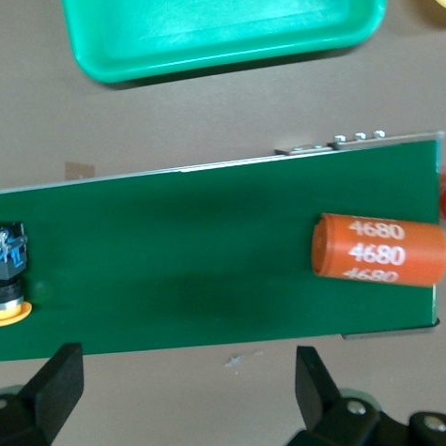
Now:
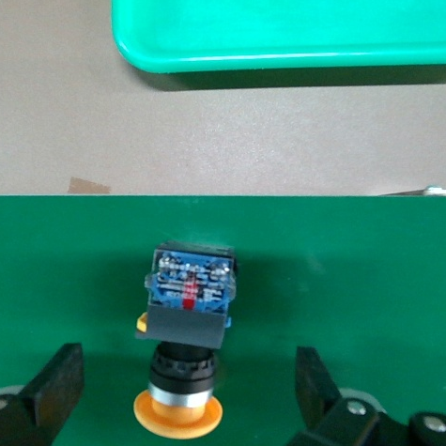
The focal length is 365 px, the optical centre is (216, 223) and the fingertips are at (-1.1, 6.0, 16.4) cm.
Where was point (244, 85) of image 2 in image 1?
[178, 78]
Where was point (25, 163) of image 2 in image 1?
[29, 156]
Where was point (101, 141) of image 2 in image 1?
[81, 133]
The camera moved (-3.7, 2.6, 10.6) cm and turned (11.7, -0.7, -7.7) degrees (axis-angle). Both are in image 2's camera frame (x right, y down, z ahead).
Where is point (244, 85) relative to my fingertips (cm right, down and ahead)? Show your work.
Match in image 1: (178, 78)
Lens distortion: small
Corrected for the turn = (178, 78) rotated by (-11.7, 0.7, 7.7) degrees = (198, 156)
Shift in y = 156 − 85 = 71 px
Pixels from centre = 156 − 223 = -67 px
Depth = (focal length × move down − pixels from centre × move ahead) ÷ shift = (365 × 2.6 − (-67) × 10.6) ÷ 71 = (949 − (-710.2)) ÷ 71 = 1659.2 ÷ 71 = 23.4 cm
Right of the camera = (x − centre x) × depth ÷ focal length = (244 − 216) × 23.4 ÷ 365 = 1.8 cm
Down from the camera = (y − centre y) × depth ÷ focal length = (85 − 223) × 23.4 ÷ 365 = -8.8 cm
From the fingertips = (right, down, depth) − fingertips = (1.8, -8.8, 23.4) − (-1.1, 6.0, 16.4) = (2.9, -14.8, 7.0) cm
If I closed now, would that point be between the fingertips? no
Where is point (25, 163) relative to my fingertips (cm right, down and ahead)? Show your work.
Match in image 1: (29, 156)
Lens distortion: small
Corrected for the turn = (29, 156) rotated by (-11.7, 0.7, 7.7) degrees = (44, 208)
Shift in y = 208 − 163 = 45 px
Pixels from centre = 208 − 223 = -15 px
Depth = (focal length × move down − pixels from centre × move ahead) ÷ shift = (365 × 2.6 − (-15) × 10.6) ÷ 45 = (949 − (-159)) ÷ 45 = 1108 ÷ 45 = 24.6 cm
Right of the camera = (x − centre x) × depth ÷ focal length = (25 − 216) × 24.6 ÷ 365 = -12.9 cm
Down from the camera = (y − centre y) × depth ÷ focal length = (163 − 223) × 24.6 ÷ 365 = -4.0 cm
From the fingertips = (right, down, depth) − fingertips = (-12.9, -4.0, 24.6) − (-1.1, 6.0, 16.4) = (-11.8, -10.0, 8.2) cm
If I closed now, would that point be between the fingertips? no
